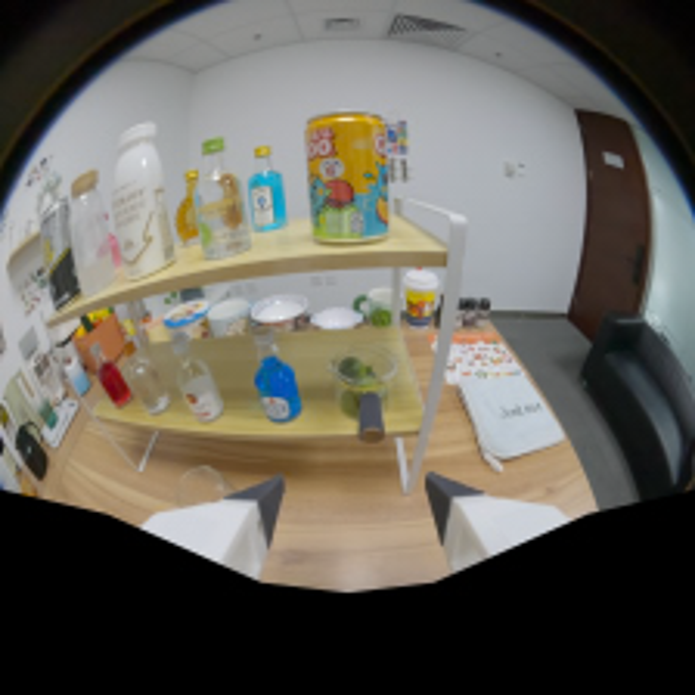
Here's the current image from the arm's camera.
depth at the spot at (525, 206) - 65.0 in
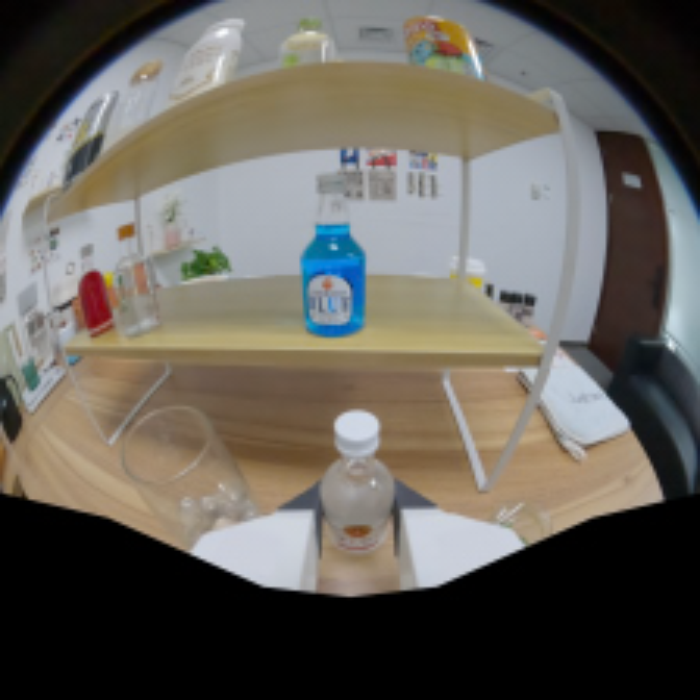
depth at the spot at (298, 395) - 14.7 in
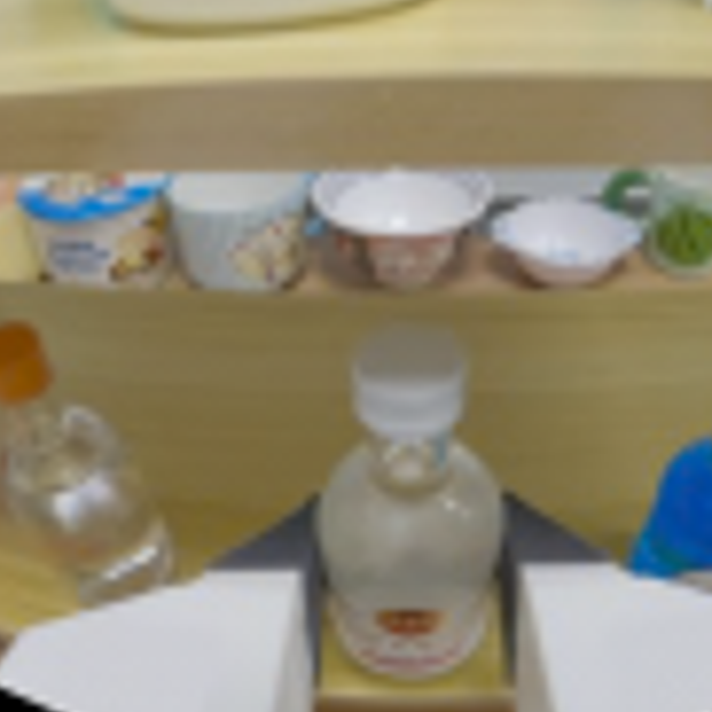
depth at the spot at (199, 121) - 2.7 in
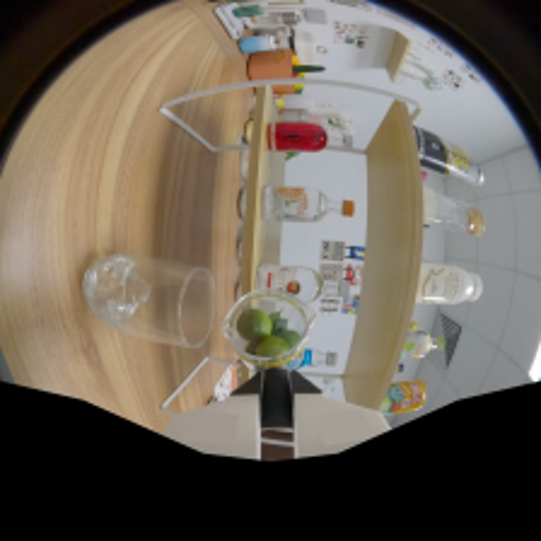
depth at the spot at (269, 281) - 8.4 in
